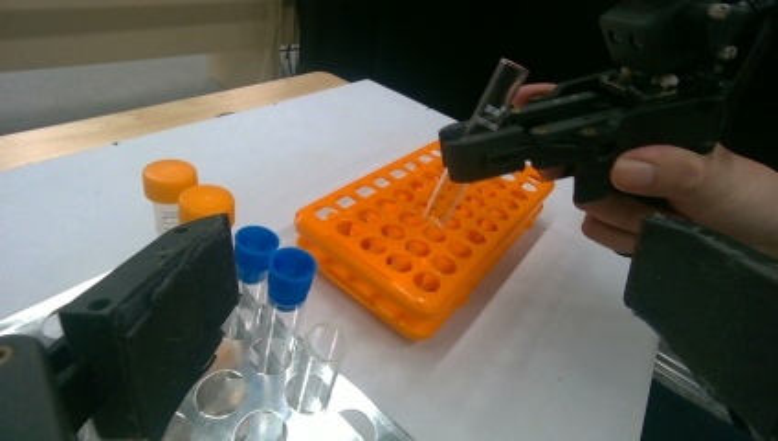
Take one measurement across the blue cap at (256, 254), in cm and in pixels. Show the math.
Physical size ~ 2.1 cm
Edges: (256, 226), (256, 282)
Size in pixels = 282 - 226 = 56 px
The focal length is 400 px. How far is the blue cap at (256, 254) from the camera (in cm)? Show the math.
Distance from the camera = focal length * physical size / size in pixels = 400 * 2.1 / 56 = 15.0 cm
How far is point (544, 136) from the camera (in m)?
0.192
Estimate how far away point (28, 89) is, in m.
1.591
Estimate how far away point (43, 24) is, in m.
1.198
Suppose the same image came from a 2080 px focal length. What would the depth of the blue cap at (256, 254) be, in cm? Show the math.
Distance from the camera = focal length * physical size / size in pixels = 2080 * 2.1 / 56 = 78.0 cm
